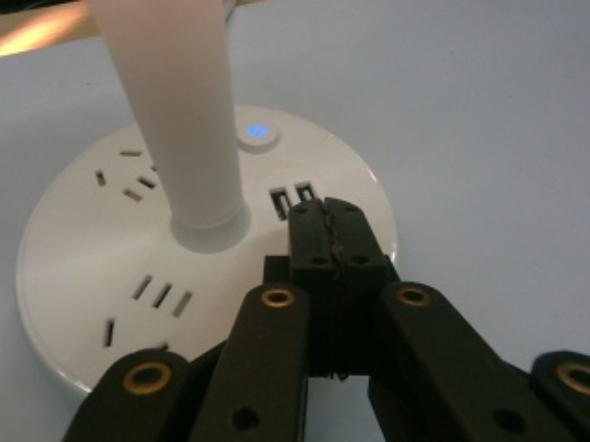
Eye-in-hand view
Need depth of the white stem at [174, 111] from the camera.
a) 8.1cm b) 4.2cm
a) 8.1cm
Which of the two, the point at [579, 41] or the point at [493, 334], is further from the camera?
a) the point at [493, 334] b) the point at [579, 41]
b) the point at [579, 41]
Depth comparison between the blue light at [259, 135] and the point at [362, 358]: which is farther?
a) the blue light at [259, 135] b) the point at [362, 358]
a) the blue light at [259, 135]
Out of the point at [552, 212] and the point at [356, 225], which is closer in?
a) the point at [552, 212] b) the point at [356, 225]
b) the point at [356, 225]
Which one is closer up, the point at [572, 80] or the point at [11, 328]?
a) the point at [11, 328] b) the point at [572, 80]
a) the point at [11, 328]
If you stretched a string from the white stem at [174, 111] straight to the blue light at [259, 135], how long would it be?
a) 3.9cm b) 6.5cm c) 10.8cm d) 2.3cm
b) 6.5cm
